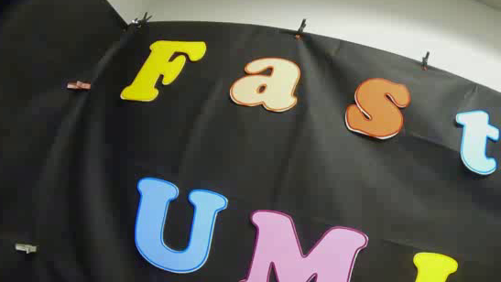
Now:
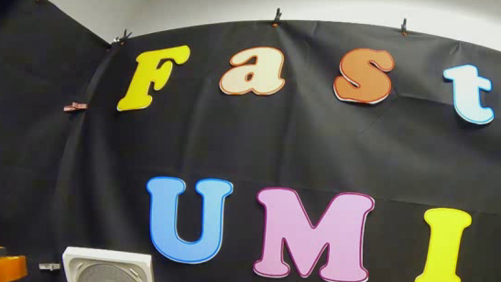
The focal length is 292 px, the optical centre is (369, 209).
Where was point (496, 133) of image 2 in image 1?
[495, 184]
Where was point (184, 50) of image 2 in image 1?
[200, 47]
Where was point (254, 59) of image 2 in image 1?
[269, 71]
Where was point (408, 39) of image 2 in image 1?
[427, 74]
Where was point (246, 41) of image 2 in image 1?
[265, 49]
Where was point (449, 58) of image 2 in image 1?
[463, 100]
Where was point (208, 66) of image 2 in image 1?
[222, 69]
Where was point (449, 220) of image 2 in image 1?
[436, 265]
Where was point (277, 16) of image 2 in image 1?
[302, 27]
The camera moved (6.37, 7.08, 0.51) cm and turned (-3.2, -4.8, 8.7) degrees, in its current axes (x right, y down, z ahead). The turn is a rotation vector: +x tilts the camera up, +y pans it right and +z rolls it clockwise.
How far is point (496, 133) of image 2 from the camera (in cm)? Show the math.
Match in image 1: (495, 184)
Lens distortion: too large to triangulate
Depth by eye ≈ 95.6 cm
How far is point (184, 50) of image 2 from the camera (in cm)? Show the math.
Match in image 1: (200, 47)
Lens distortion: too large to triangulate
Depth by eye ≈ 80.9 cm
